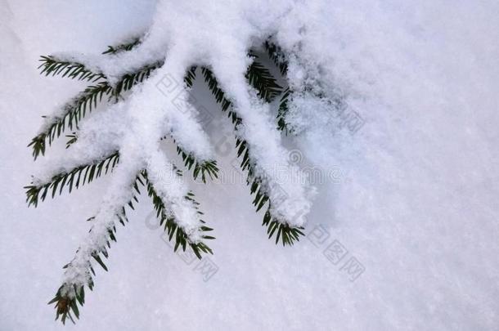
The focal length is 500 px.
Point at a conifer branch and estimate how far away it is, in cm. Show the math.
Position in the image: (253, 179)
Opposite edges: (205, 68), (287, 244)
Span in the image = sqrt((287 - 205)^2 + (244 - 68)^2) = 194 px
True span: about 15.0 cm
Distance = focal length * true span / span in the image = 500 * 15.0 / 194 = 38.7 cm
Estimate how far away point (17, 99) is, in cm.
47.2
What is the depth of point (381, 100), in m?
0.398
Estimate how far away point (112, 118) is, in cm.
39.1
